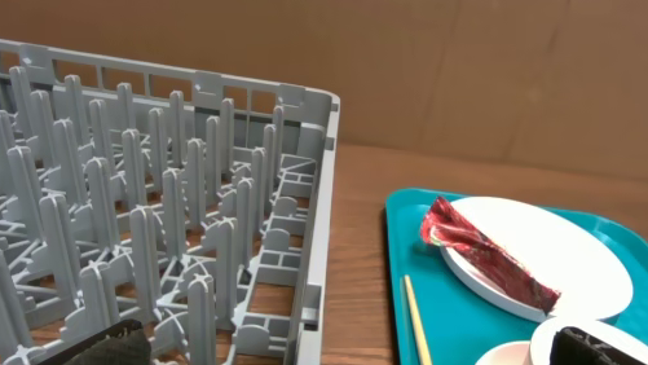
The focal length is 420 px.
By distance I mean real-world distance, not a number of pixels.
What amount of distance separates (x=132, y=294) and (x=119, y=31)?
38.0 centimetres

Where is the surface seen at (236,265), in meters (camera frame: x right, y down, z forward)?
(-0.056, 0.054, 0.272)

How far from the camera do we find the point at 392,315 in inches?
13.06

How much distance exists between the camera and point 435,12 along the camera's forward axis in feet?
1.75

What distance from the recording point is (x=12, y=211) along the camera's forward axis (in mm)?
346

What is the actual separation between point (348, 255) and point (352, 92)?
275 millimetres

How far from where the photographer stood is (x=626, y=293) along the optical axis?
1.175ft

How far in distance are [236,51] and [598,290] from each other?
496 mm

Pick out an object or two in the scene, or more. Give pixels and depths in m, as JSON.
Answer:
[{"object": "tray", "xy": [410, 256], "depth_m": 0.399}]

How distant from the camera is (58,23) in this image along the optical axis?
1.795 feet

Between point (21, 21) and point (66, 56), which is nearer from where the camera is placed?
point (66, 56)

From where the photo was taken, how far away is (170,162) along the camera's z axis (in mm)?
466

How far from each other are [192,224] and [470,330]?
0.26 meters

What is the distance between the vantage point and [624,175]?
659 mm

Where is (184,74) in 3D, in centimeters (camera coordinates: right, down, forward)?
(-15.5, -12.0, 48.4)

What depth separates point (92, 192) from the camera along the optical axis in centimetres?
32.1

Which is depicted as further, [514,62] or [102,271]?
[514,62]
